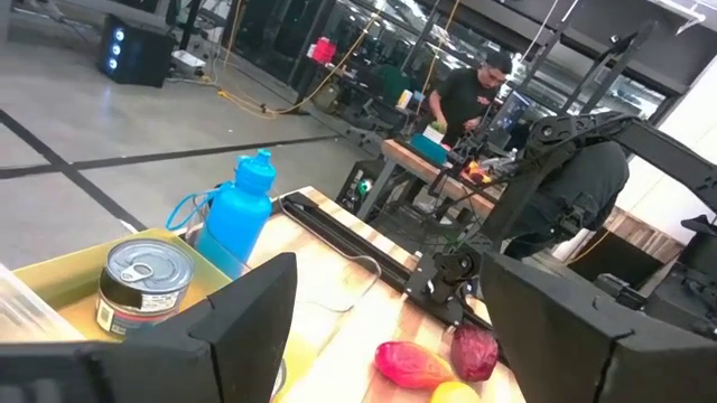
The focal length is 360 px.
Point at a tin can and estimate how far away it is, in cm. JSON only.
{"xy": [139, 293], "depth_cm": 35.3}
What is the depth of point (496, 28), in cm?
421.7
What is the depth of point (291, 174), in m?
3.145
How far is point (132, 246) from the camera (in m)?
0.394
